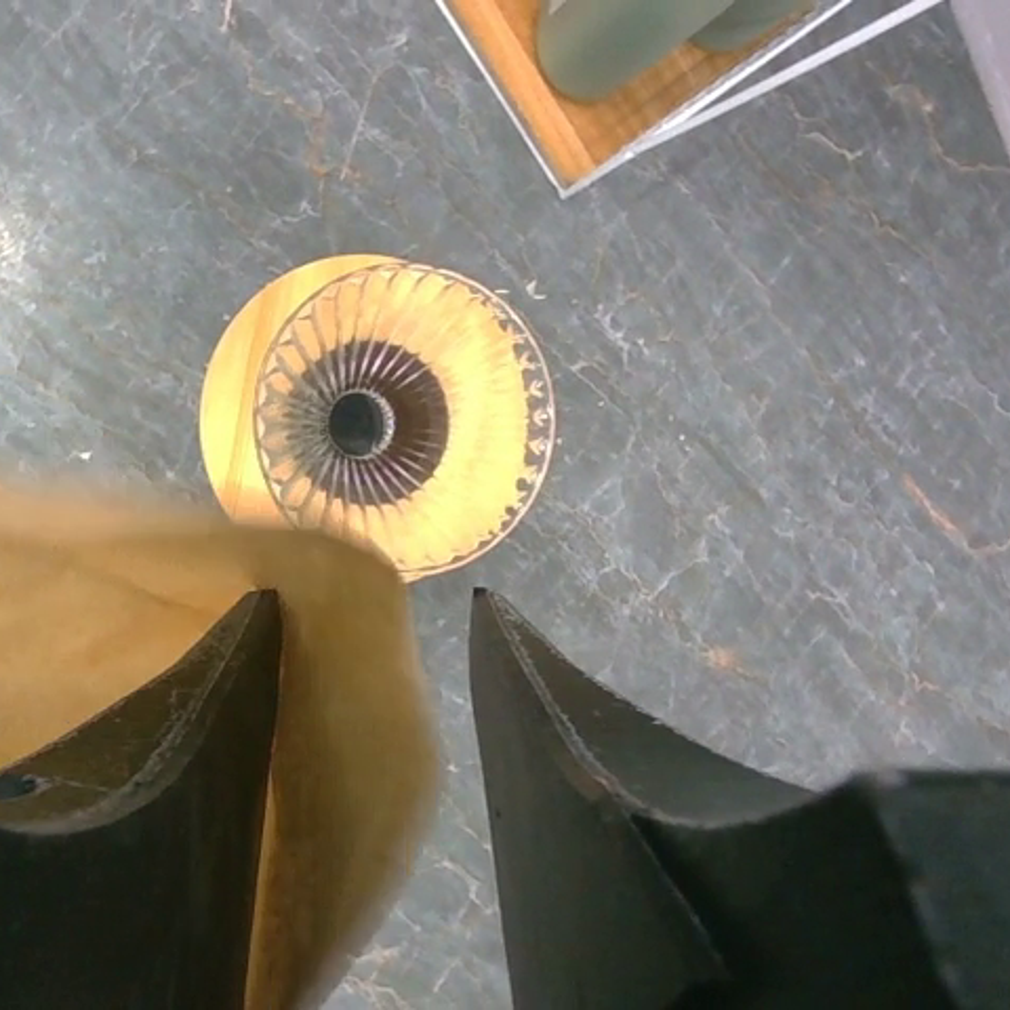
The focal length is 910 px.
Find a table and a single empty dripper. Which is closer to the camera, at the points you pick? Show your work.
Table: pixel (802, 634), depth ≈ 55.6 cm
Single empty dripper: pixel (381, 421), depth ≈ 34.9 cm
Depths: 34.9 < 55.6
Answer: single empty dripper
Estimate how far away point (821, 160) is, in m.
0.535
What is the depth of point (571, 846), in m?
0.072
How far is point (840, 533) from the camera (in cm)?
55.8
